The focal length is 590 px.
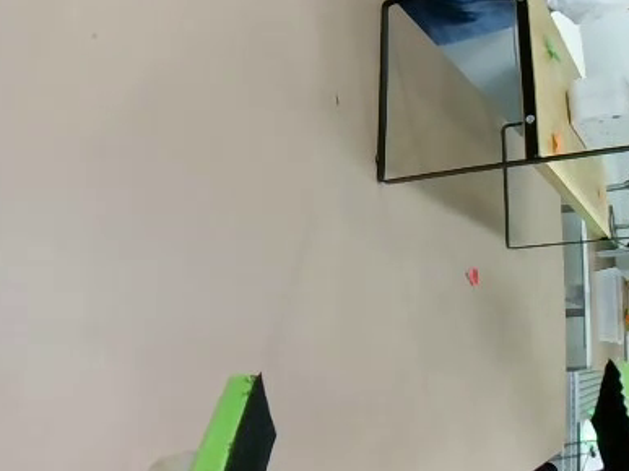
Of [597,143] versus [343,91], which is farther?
[597,143]

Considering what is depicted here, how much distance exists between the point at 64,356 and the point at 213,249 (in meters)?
0.128

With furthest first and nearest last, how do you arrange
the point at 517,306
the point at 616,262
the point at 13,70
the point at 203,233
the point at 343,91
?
the point at 616,262 > the point at 517,306 > the point at 343,91 > the point at 203,233 > the point at 13,70

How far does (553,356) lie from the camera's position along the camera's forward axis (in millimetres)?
1073

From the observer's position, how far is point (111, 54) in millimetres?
321

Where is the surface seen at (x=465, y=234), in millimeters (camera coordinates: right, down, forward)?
(193, -1, 737)

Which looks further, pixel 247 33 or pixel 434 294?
pixel 434 294

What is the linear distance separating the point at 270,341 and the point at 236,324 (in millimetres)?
38

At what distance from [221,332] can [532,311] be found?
2.402 ft

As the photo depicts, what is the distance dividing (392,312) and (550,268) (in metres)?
0.647

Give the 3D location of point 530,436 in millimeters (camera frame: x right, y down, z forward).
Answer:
(358, 344, 910)

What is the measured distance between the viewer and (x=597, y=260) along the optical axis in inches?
80.23

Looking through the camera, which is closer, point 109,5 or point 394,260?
point 109,5

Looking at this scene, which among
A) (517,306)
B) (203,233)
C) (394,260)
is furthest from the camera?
(517,306)

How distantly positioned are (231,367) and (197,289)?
5.9 cm

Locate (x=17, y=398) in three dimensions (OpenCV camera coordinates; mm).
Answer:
(-148, 79, 258)

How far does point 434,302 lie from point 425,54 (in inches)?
11.76

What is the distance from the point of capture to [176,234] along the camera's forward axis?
1.171 feet

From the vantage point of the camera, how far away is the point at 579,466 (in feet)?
6.110

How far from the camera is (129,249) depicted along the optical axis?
32.6cm

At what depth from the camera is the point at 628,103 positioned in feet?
1.849

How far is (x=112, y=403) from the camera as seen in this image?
0.305 m

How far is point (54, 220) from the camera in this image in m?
0.287
